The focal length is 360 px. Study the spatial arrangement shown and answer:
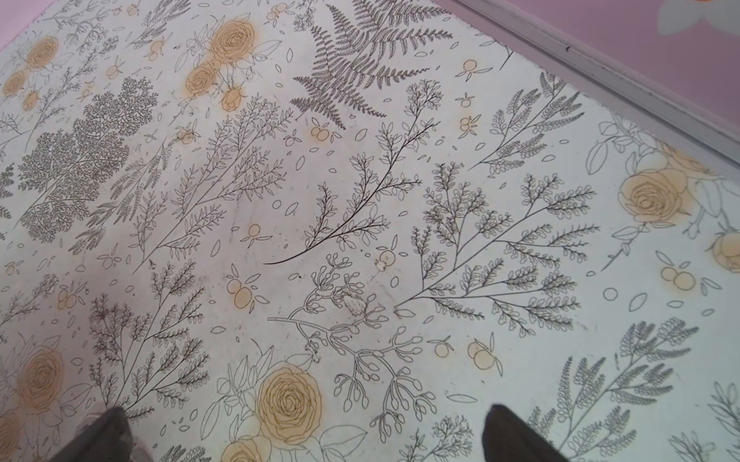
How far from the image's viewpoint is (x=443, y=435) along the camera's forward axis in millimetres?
195

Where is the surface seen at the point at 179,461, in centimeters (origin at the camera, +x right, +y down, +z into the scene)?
(-11.3, 12.7, 19.9)

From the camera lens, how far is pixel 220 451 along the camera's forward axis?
19.9 centimetres

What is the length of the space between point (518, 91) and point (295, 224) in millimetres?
163

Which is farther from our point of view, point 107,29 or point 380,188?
point 107,29

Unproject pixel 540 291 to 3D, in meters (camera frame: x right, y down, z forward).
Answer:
(0.087, 0.029, 0.212)

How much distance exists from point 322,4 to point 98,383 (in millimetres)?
312

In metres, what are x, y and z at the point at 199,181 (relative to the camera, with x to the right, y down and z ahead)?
(-0.129, -0.035, 0.255)

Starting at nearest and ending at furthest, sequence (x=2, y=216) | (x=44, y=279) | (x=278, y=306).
1. (x=278, y=306)
2. (x=44, y=279)
3. (x=2, y=216)

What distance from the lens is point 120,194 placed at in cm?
25.8

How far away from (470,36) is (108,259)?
302 mm

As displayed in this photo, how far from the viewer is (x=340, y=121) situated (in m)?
0.256

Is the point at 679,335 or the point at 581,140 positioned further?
the point at 581,140

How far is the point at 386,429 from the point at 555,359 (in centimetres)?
9.1

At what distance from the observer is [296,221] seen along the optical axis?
0.777ft

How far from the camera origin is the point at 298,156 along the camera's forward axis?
251 millimetres

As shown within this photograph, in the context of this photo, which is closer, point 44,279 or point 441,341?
point 441,341

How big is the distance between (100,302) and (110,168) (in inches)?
4.12

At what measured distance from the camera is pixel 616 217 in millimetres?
220

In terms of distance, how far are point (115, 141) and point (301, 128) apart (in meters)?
0.166

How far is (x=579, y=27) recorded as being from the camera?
29.3 cm

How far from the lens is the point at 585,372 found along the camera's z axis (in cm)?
19.9

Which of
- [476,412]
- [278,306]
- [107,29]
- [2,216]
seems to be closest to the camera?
[476,412]
